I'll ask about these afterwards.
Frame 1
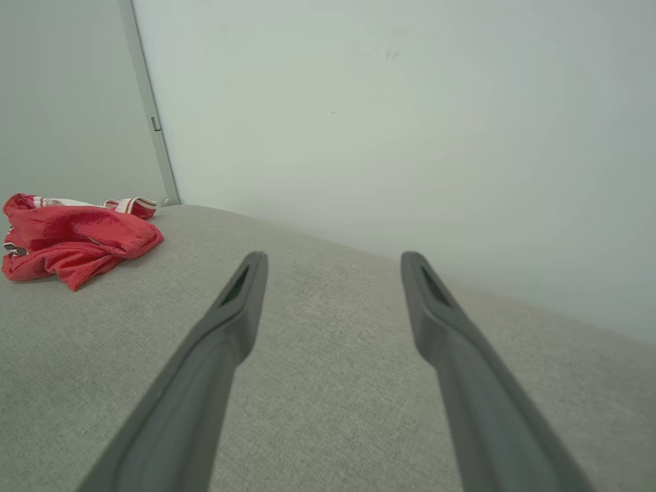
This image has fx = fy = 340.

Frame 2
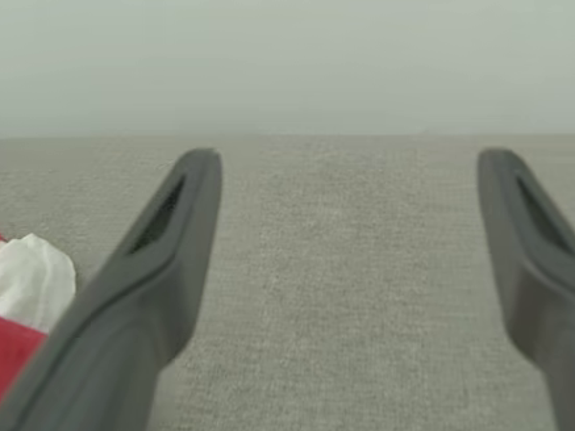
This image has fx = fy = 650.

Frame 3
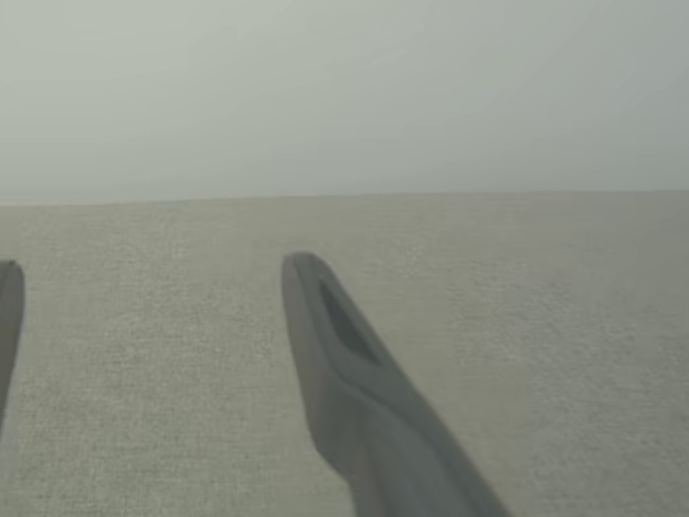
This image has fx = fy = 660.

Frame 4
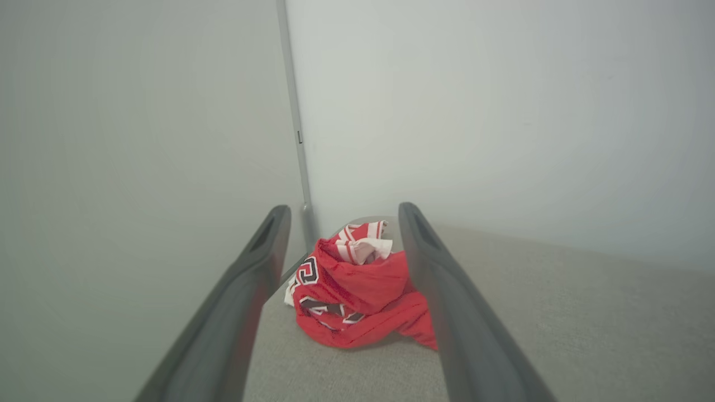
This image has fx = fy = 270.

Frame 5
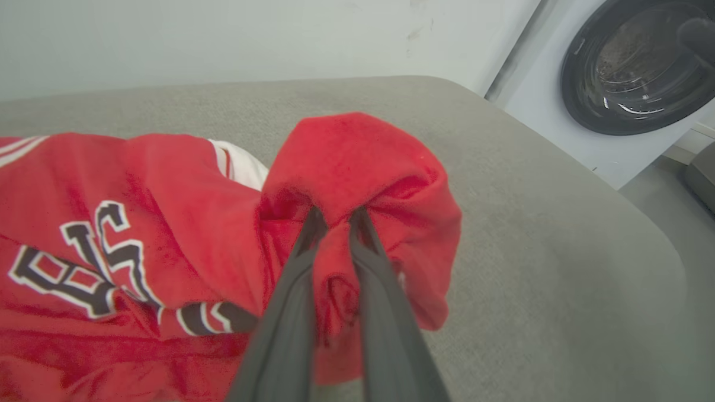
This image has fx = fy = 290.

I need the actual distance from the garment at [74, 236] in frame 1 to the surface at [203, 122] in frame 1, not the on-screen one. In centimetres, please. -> It comes to 48.9cm.
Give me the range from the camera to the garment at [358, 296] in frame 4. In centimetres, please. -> 28.0cm, roughly.
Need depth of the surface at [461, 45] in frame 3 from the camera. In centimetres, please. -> About 66.1cm.
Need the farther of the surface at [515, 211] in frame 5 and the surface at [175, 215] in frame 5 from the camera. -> The surface at [515, 211] in frame 5 is farther.
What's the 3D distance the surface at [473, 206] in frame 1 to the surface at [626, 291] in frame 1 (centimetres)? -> Looks like 23.9cm.
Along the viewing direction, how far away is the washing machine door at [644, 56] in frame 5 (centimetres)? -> The depth is 81.0cm.
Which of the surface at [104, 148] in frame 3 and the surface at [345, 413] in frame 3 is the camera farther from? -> The surface at [104, 148] in frame 3, I'd say.
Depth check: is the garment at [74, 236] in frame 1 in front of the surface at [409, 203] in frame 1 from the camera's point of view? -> Yes
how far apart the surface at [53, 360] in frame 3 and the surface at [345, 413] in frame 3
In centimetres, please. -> Approximately 26.4cm.
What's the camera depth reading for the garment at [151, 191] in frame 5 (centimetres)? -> Approximately 15.1cm.
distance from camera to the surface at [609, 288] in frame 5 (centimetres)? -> I'd estimate 26.7cm.
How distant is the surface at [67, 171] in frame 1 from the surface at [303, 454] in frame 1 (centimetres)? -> Somewhere around 84.8cm.
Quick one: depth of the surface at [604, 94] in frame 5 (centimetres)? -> That's 88.8cm.
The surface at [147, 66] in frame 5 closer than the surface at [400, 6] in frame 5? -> Yes
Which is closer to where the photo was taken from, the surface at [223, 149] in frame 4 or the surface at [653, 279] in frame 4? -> Closer: the surface at [653, 279] in frame 4
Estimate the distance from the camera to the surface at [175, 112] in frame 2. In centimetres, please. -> It's about 69.4cm away.
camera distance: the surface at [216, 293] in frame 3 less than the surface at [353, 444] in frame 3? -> No
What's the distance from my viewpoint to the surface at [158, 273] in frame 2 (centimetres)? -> About 8.5cm.
